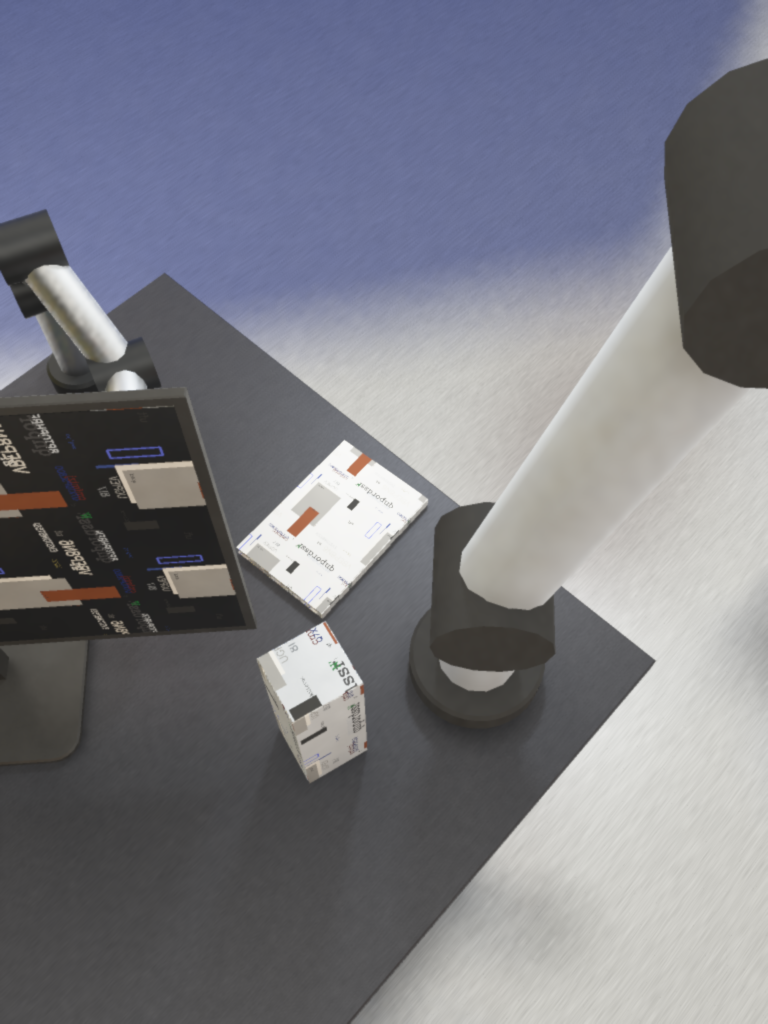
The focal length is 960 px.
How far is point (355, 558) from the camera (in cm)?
108.7
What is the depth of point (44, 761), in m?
0.982
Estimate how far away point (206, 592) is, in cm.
84.4
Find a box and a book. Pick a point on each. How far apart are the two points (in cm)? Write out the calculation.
Box: at (316, 700), depth ~ 80.6 cm
Book: at (332, 528), depth ~ 110.6 cm
Gap across the image ~ 13.9 cm
Depth gap = 110.6 - 80.6 = 30.0 cm
Total distance = sqrt(gap across the image**2 + depth gap**2) = sqrt(13.9**2 + 30.0**2) = 33.1 cm
